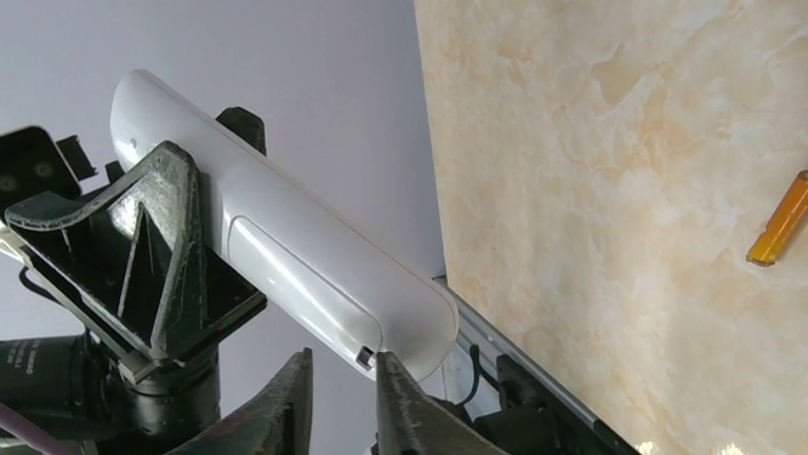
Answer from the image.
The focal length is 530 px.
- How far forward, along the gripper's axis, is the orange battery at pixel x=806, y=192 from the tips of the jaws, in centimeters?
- Approximately 7.5 cm.
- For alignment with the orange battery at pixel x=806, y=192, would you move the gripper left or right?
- Right.
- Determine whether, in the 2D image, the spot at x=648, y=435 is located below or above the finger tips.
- Below.
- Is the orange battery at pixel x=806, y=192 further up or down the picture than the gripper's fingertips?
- Up.
